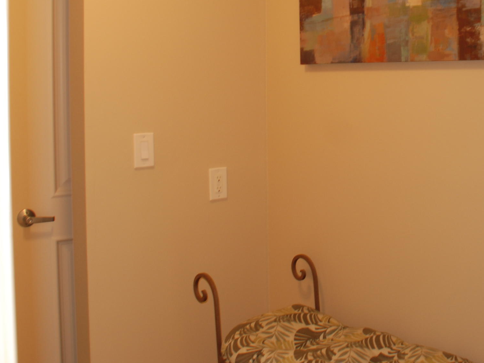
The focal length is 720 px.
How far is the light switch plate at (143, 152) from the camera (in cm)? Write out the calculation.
Edges: (143, 132), (144, 168)
Physical size ≈ 12.5 cm
Size in pixels = √((144 − 143)² + (168 − 132)²) = 36 px
Depth = focal length × physical size ÷ size in pixels = 720 × 12.5 ÷ 36 = 250.0 cm
